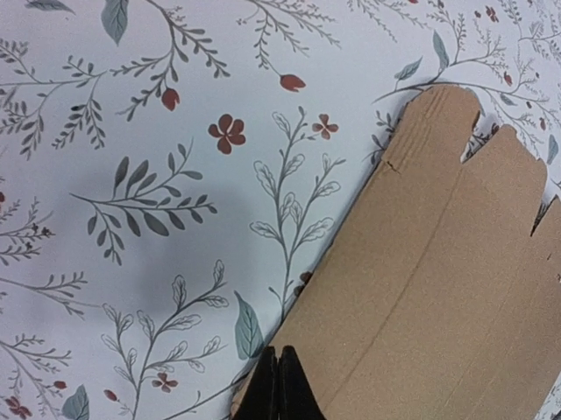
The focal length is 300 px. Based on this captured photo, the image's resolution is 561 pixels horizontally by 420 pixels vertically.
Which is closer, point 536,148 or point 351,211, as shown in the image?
point 351,211

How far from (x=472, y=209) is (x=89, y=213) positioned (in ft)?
0.681

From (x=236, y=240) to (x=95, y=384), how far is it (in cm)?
11.0

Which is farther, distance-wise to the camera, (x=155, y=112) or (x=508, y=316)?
(x=508, y=316)

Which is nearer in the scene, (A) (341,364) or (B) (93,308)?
(B) (93,308)

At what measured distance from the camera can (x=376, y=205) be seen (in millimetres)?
141

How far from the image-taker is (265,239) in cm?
13.2

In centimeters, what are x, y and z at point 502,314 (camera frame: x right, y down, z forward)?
(16.4, 8.0, 16.6)

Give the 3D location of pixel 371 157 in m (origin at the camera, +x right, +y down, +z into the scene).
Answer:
(0.046, -0.024, 0.142)

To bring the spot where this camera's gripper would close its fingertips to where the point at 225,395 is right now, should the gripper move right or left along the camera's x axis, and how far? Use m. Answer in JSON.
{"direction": "left", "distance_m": 0.027}

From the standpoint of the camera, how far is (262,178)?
5.18 inches

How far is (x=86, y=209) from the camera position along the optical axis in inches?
4.58

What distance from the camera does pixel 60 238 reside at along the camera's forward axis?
0.373 feet

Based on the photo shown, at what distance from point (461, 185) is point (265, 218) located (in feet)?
0.385

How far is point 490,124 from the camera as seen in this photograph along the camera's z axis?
6.31 inches

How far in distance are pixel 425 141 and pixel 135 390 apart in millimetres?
202

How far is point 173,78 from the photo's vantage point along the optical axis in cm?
12.3

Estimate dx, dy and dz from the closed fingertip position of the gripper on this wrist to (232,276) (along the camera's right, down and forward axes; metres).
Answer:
(-0.020, -0.021, 0.037)

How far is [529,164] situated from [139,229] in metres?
0.248

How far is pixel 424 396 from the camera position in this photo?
0.152 m

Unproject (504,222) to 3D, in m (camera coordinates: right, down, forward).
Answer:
(0.155, 0.012, 0.164)

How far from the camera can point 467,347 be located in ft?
0.520

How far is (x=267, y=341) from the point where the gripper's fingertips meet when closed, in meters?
0.042

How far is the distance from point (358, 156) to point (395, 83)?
0.049 meters

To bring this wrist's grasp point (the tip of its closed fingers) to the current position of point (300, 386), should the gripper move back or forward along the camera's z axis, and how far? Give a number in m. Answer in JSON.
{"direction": "back", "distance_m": 0.025}
